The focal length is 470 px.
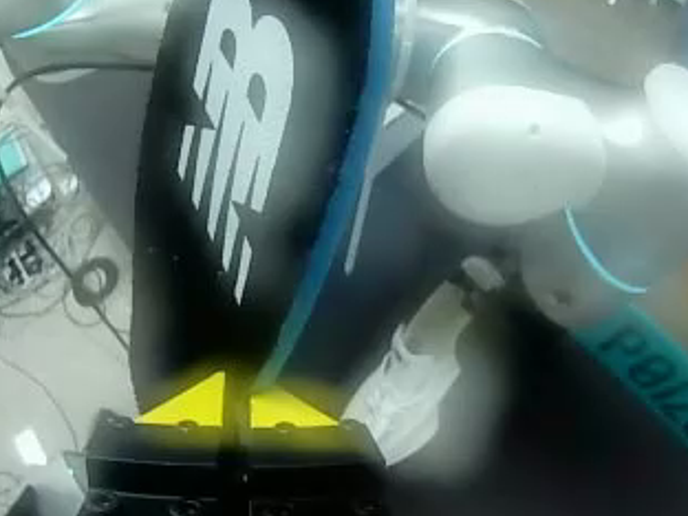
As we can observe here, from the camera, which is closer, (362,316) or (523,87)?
(523,87)

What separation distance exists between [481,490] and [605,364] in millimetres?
246

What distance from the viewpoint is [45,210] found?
173.3 cm

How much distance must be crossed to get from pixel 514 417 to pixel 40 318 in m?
1.700

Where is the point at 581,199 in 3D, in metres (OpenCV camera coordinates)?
(0.146, -0.030, 0.255)

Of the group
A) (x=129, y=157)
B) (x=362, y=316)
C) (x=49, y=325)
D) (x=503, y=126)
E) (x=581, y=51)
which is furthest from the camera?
(x=581, y=51)

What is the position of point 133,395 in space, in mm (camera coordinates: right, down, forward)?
(-677, 478, 1395)

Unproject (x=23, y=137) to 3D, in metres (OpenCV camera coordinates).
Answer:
(-1.552, -0.570, 1.828)

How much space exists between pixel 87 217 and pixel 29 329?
54.2cm

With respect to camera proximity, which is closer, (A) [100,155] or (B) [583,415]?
(B) [583,415]

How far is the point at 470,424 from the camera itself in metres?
0.586

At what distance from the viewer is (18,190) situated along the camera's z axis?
1720 millimetres

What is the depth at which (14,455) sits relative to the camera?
128.7cm

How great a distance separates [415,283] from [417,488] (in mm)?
291

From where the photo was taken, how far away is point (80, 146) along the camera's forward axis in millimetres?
882

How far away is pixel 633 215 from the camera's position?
23.9 centimetres

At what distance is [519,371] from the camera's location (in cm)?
61.0

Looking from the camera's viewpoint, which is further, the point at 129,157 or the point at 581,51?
the point at 581,51

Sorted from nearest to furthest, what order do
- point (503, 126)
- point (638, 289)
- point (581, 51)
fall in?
point (503, 126) → point (638, 289) → point (581, 51)

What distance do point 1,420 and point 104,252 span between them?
816 mm

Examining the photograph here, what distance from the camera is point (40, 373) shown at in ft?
4.708

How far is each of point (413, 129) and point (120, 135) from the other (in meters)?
0.605

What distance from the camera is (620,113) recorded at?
229 mm
